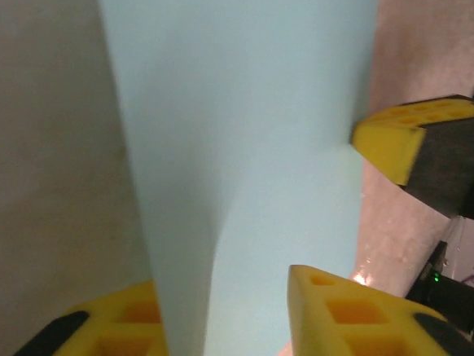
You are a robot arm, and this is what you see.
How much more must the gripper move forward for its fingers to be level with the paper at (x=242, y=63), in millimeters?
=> Close to 50mm.
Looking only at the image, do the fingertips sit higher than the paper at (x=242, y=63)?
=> No.
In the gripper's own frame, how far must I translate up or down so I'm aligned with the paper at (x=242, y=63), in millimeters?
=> It's 54mm up.
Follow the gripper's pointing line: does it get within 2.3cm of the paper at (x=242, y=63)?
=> no
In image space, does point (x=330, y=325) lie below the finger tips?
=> Yes.
